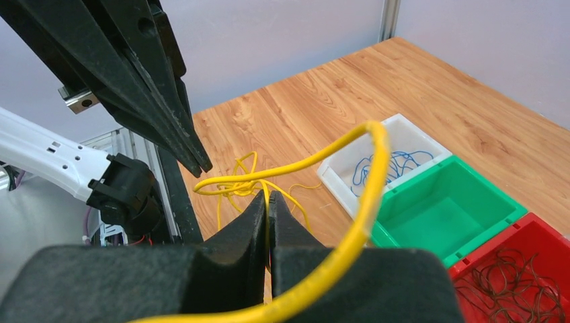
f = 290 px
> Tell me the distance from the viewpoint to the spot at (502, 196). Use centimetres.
It's roughly 39.2 centimetres from the lens.
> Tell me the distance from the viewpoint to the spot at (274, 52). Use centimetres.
It's roughly 75.1 centimetres from the lens.
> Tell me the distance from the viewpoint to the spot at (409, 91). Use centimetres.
It's roughly 68.2 centimetres from the lens.
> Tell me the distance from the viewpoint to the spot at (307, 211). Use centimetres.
It's roughly 50.3 centimetres from the lens.
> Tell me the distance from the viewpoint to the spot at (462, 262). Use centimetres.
It's roughly 34.2 centimetres from the lens.
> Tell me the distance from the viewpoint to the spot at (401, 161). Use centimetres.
It's roughly 52.7 centimetres from the lens.
